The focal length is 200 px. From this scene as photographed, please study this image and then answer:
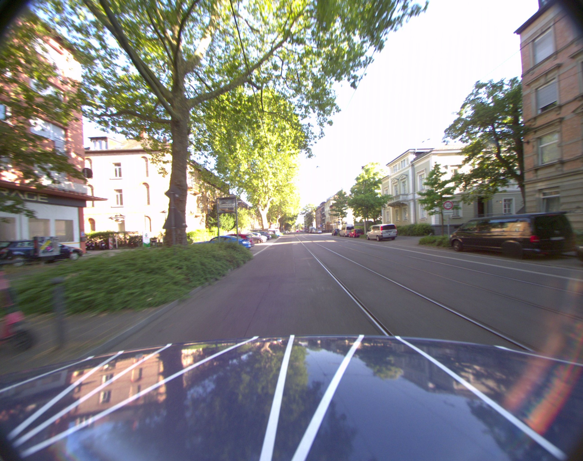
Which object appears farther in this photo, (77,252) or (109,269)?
(77,252)

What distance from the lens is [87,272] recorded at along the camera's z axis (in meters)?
4.98

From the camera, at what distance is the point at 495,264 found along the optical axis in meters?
8.57

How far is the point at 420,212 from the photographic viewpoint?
26.4 meters

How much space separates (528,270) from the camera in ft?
24.4

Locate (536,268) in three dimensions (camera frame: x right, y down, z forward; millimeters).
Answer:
(9474, 1371, 7966)

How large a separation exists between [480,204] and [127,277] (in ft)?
109

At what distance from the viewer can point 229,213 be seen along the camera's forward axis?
13526 mm

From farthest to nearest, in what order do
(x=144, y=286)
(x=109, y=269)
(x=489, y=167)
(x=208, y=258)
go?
(x=489, y=167) → (x=208, y=258) → (x=109, y=269) → (x=144, y=286)

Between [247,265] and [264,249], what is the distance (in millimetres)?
9186

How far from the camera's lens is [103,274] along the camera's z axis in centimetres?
474

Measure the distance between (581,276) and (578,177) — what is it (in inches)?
410

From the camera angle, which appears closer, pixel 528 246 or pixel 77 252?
pixel 528 246

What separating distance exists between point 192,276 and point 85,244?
17437 mm

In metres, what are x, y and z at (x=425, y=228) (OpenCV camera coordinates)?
(15.29, -0.54, 23.62)

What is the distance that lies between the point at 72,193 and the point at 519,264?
27.6 m

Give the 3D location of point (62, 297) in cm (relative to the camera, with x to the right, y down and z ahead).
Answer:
(-437, 122, 389)

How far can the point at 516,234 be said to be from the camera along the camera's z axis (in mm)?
9071

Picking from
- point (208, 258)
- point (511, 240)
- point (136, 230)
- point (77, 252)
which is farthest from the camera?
point (136, 230)

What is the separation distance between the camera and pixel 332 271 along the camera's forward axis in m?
8.08

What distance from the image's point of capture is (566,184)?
486 inches

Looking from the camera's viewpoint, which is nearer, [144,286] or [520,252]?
[144,286]

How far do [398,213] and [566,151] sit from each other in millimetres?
19558
